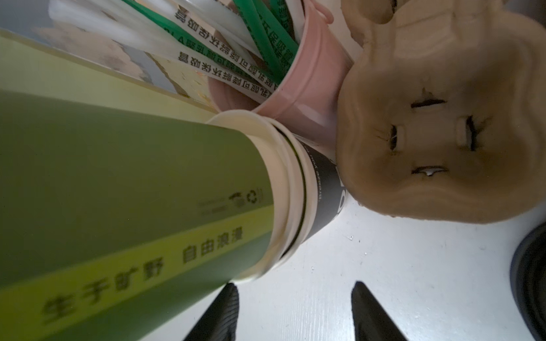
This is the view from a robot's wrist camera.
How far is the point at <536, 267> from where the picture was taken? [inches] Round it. 4 in
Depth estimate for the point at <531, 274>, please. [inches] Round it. 4 in
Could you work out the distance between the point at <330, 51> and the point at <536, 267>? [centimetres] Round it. 17 cm
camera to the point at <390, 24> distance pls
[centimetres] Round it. 14 cm
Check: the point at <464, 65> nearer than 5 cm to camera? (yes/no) no
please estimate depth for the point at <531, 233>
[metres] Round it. 0.12 m
